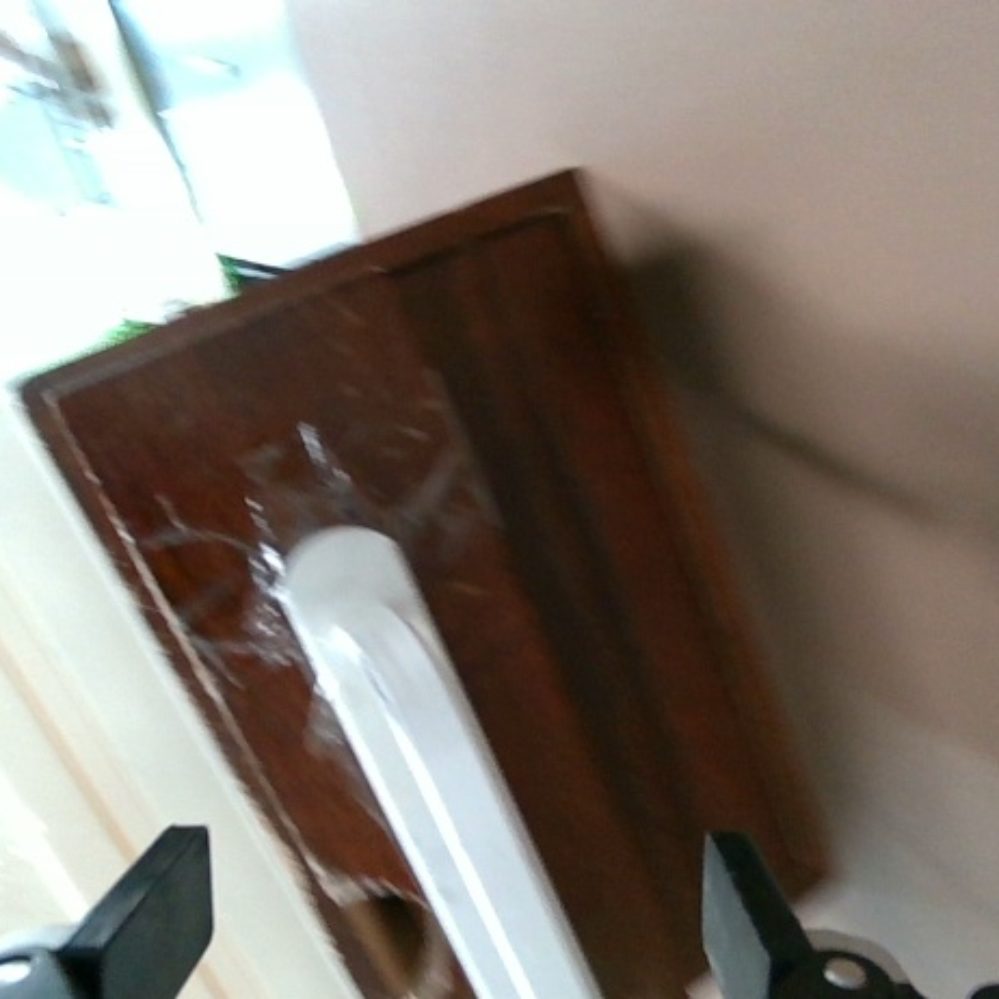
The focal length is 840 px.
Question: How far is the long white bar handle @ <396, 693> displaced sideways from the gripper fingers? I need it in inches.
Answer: 1.0 inches left

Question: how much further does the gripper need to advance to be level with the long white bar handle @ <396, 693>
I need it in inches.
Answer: about 4.1 inches

